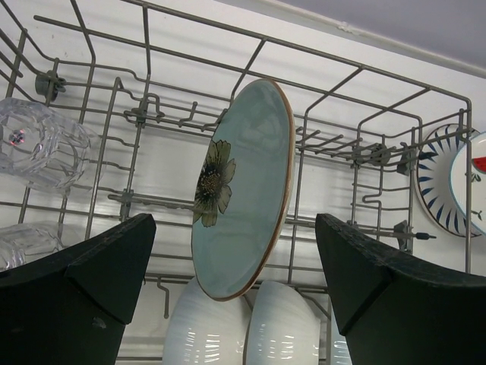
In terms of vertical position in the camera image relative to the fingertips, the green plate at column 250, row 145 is further up.
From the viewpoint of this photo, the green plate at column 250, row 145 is 0.270 m away.
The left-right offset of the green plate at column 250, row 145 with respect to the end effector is 0.011 m right.
